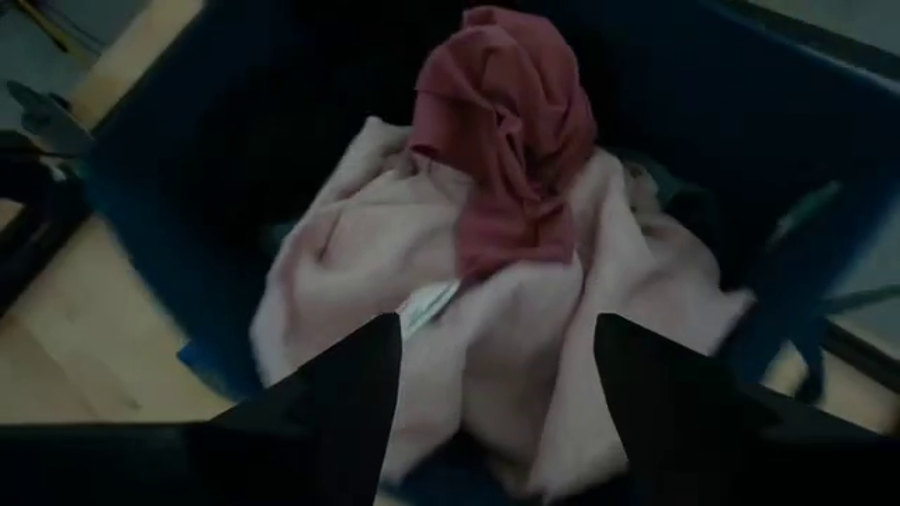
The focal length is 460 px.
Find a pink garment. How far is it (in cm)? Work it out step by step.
Location: (504, 127)
Edges: (435, 159), (590, 114)
Apparent size = √((590 - 435)² + (159 - 114)²) = 161 px
Physical size ≈ 9.6 cm
Depth = focal length · physical size / apparent size = 460 · 9.6 / 161 = 27.4 cm
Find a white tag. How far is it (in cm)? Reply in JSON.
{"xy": [423, 307], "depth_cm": 22.6}
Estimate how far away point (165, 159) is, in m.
0.320
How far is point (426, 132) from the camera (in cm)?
26.1
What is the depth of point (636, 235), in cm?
25.3
